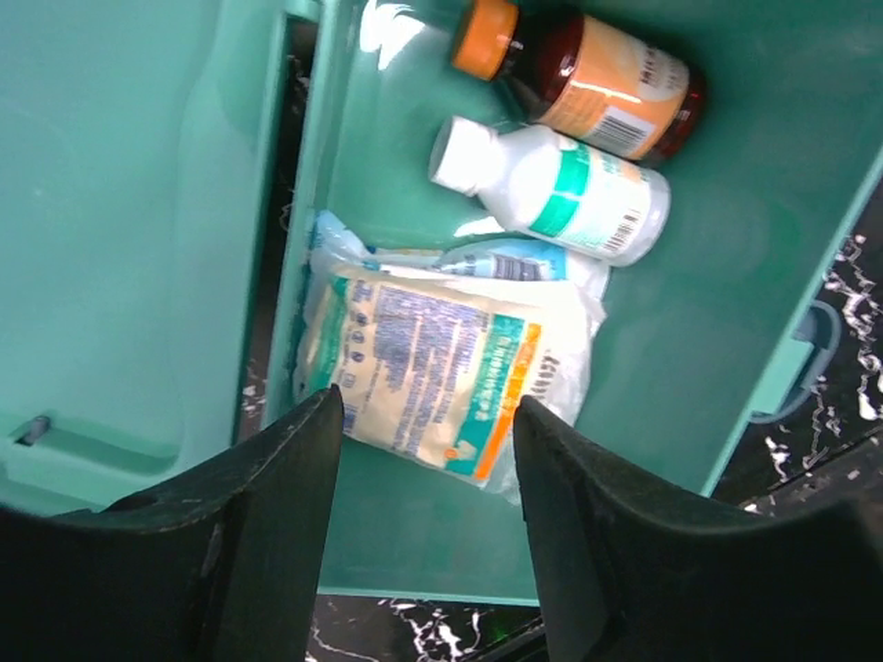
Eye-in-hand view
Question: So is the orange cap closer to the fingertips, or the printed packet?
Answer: the printed packet

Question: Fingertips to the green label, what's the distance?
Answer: 11.6 cm

